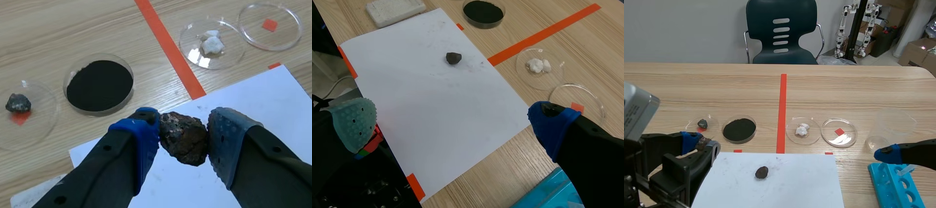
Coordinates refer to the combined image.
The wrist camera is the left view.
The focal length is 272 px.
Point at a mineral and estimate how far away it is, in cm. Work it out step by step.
Position in the image: (182, 142)
Endpoints: (182, 163), (184, 115)
Size in the image = sqrt((184 - 182)**2 + (163 - 115)**2) = 48 px
Actual size ~ 2.6 cm
Distance = focal length * actual size / size in the image = 272 * 2.6 / 48 = 14.7 cm
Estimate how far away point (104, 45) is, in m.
0.381
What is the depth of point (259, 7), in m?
0.417
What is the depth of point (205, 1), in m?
0.423
